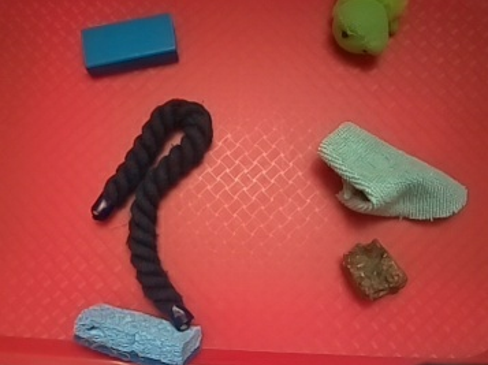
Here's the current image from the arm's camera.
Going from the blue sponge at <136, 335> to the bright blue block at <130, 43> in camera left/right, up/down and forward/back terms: 0.8 centimetres to the left, 18.4 centimetres up and 2.5 centimetres forward.
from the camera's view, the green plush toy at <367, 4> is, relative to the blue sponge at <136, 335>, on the right.
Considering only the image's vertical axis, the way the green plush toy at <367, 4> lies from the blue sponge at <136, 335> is up.
